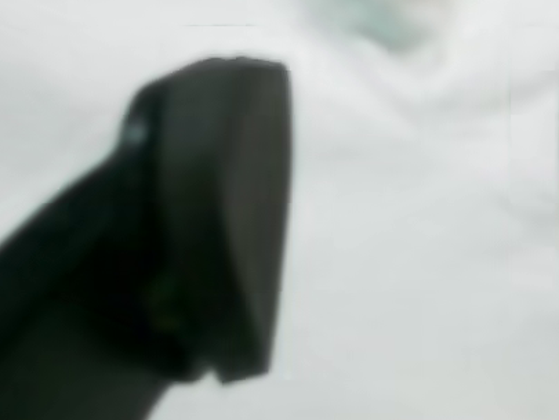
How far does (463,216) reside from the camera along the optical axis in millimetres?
247

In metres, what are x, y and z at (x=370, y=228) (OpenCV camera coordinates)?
(0.030, 0.006, 0.240)

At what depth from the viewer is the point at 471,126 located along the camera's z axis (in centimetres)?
25.1

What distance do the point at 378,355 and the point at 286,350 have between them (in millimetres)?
28

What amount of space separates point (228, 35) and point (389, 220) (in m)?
0.078

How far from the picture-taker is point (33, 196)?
0.750ft

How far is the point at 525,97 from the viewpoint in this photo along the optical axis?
0.840ft

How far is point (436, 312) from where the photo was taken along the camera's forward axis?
23.9 cm

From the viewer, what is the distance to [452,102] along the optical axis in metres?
0.251

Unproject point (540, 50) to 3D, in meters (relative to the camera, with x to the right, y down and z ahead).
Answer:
(0.094, -0.058, 0.260)

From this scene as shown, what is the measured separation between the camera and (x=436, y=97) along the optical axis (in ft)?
0.819

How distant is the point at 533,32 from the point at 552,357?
0.115m

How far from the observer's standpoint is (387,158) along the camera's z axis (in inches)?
9.63

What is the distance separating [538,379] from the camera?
241 mm

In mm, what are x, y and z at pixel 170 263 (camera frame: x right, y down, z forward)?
(-11, 6, 86)
